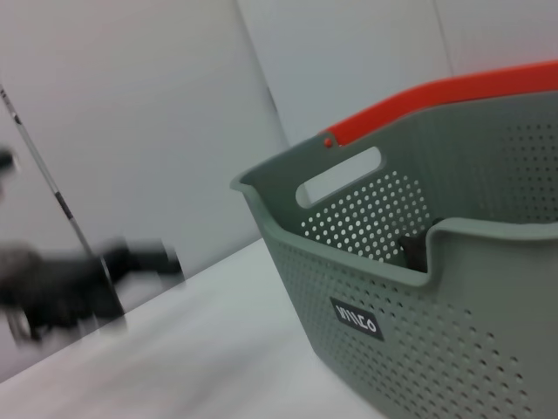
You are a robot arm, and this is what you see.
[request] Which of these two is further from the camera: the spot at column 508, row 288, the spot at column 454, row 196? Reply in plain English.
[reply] Of the spot at column 508, row 288 and the spot at column 454, row 196, the more distant from the viewpoint is the spot at column 454, row 196.
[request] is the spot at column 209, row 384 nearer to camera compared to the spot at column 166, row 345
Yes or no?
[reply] yes
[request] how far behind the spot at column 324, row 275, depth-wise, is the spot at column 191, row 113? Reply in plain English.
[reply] Measured from the camera, the spot at column 191, row 113 sits behind the spot at column 324, row 275 by 47.0 cm.
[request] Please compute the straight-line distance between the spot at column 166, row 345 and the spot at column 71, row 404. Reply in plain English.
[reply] The real-world distance between the spot at column 166, row 345 and the spot at column 71, row 404 is approximately 12.6 cm.
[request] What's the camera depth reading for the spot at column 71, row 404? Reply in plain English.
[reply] The distance from the camera to the spot at column 71, row 404 comes out to 63.4 cm.
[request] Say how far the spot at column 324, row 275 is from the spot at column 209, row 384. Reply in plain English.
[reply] Measured point to point, the spot at column 324, row 275 and the spot at column 209, row 384 are 25.1 cm apart.
